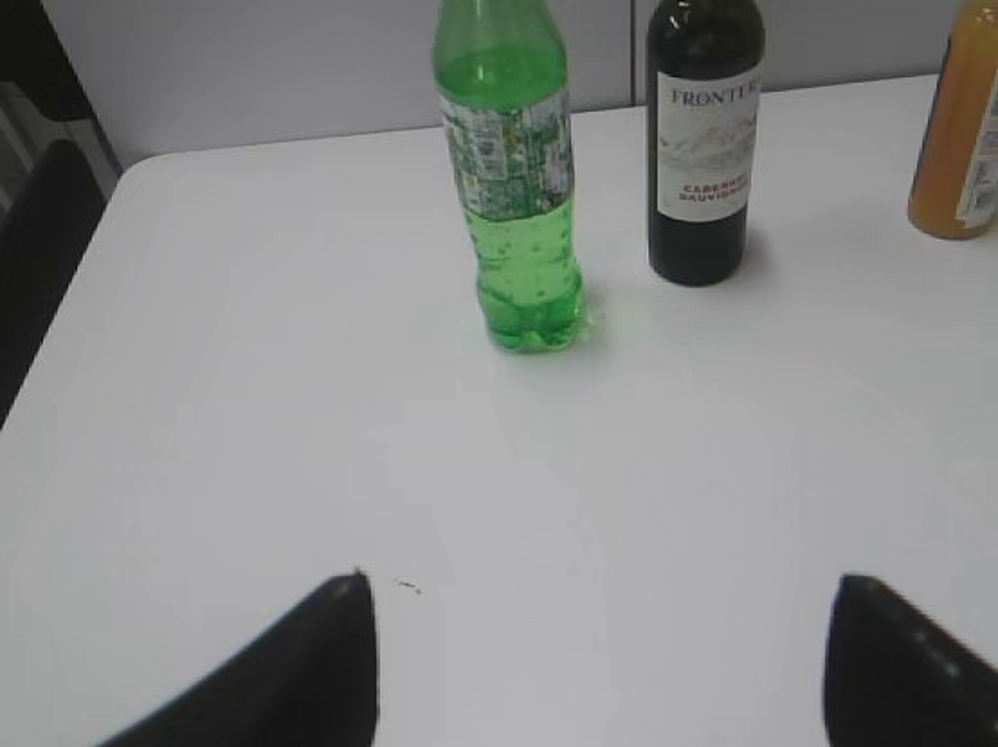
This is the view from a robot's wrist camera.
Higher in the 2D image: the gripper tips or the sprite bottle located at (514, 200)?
the sprite bottle located at (514, 200)

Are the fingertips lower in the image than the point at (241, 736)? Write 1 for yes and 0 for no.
0

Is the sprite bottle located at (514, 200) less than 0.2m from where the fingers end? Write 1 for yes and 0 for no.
0

